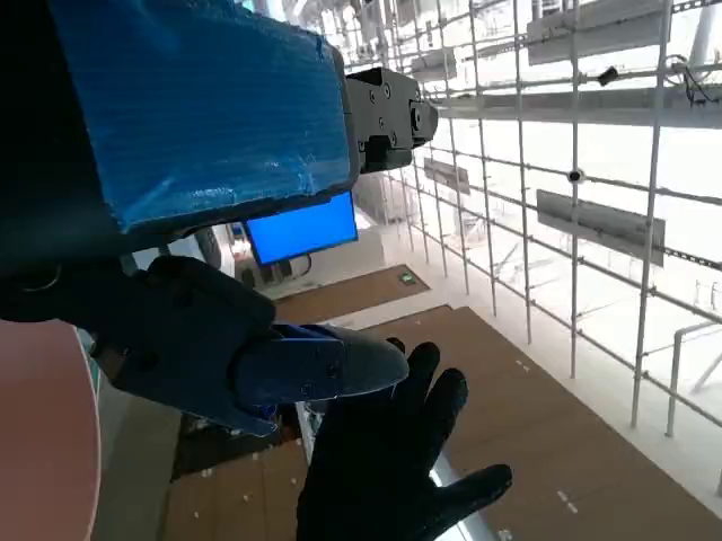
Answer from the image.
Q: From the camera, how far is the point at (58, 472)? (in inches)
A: approximately 11.1 in
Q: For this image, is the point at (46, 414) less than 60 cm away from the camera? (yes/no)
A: yes
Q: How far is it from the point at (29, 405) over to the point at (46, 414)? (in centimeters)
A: approximately 1.2 cm
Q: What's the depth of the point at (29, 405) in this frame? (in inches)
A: approximately 11.3 in
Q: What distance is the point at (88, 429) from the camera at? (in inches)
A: approximately 11.6 in
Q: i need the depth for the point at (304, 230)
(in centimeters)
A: approximately 147.6 cm
